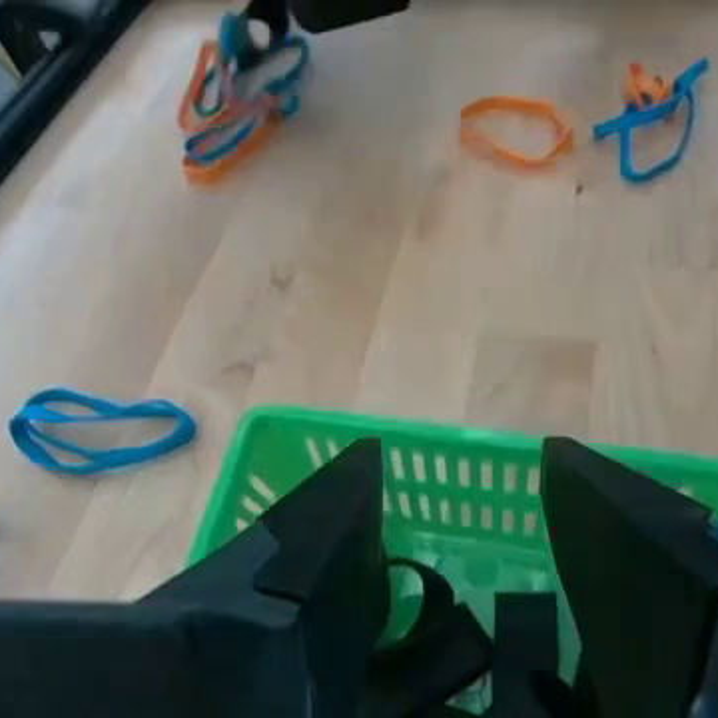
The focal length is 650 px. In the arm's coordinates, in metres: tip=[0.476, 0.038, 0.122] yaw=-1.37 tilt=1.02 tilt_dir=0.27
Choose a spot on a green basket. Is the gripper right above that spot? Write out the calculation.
Green basket: at (461, 471)
Going straight down, the gripper lands at: (475, 641)
Error right in the image ≈ -0.001 m
Error up in the image ≈ 0.043 m
Image right, in the arm's axes = (cos(yaw), sin(yaw)) = (cos(-1.37), sin(-1.37)) = (0.199, -0.980)
Image up, in the arm's axes = (-sin(yaw), cos(yaw)) = (0.980, 0.199)
Move = error right × image right + error up × image up = -0.001 × (0.199, -0.980) + 0.043 × (0.980, 0.199) = (0.042, 0.010) m
New position = tip + move = (0.476, 0.038) + (0.042, 0.010) = (0.518, 0.048) m
Length of the move = √(0.042² + 0.010²) = 0.043 m
Lined up (within 0.02 m)? 0.043 ≥ 0.02, so no
